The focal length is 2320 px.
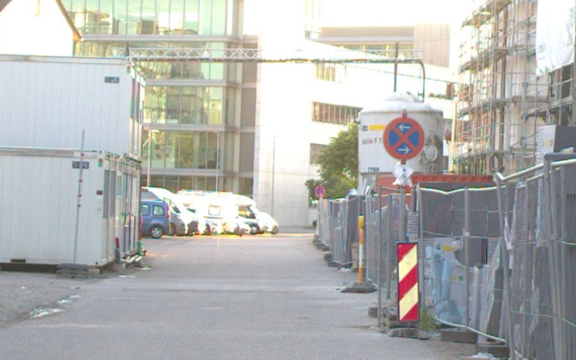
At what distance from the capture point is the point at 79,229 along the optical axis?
56610mm

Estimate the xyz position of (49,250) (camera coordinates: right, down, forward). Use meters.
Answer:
(-5.81, 1.71, 56.61)

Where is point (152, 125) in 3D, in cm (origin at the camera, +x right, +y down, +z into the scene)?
(-385, -155, 6648)

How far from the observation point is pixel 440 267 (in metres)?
34.2

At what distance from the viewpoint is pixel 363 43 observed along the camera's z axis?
245 ft

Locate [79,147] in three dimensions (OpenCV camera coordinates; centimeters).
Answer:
(-506, -80, 5659)

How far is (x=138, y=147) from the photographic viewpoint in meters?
61.3

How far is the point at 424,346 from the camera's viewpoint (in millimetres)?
27424

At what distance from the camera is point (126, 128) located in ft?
218

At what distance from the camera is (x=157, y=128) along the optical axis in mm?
68738

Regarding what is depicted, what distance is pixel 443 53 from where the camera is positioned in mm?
74555

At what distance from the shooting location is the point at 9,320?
1249 inches
